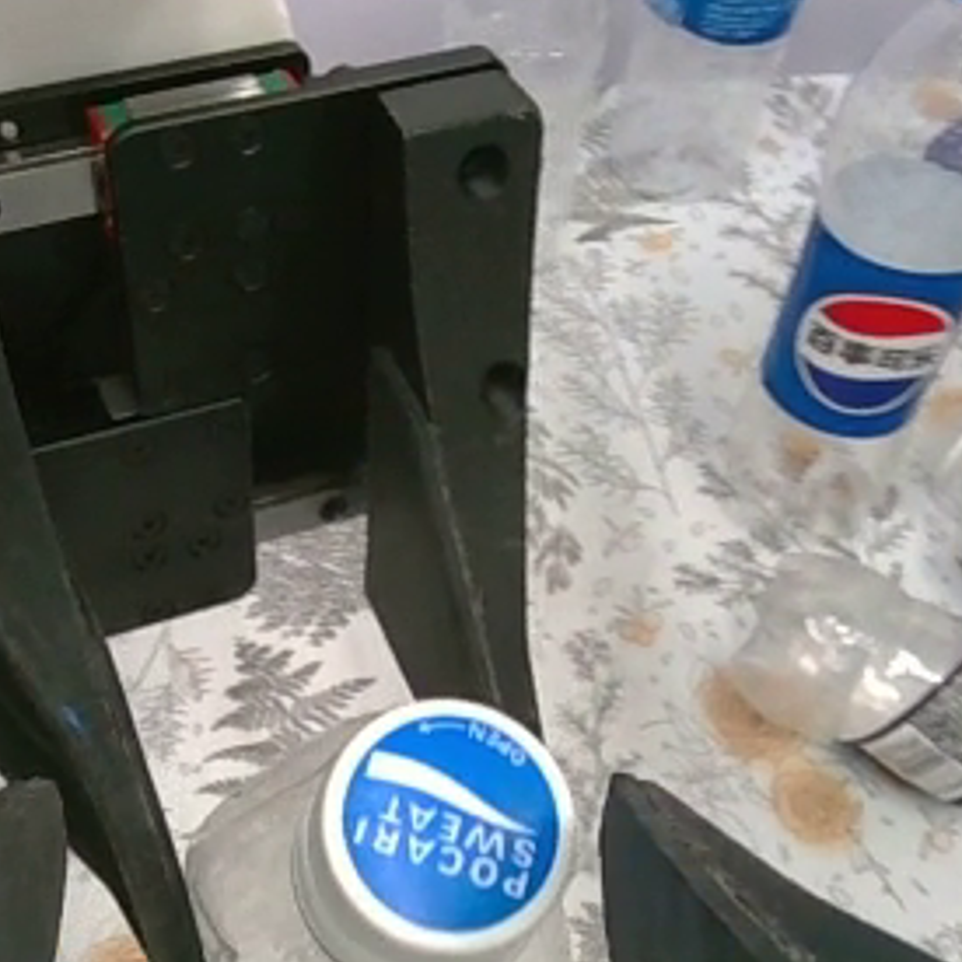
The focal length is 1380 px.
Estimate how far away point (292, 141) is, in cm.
19.2
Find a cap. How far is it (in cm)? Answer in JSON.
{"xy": [439, 837], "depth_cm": 15.0}
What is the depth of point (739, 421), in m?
0.576
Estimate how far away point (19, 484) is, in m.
0.187
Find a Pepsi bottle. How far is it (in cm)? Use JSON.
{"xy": [946, 131], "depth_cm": 39.0}
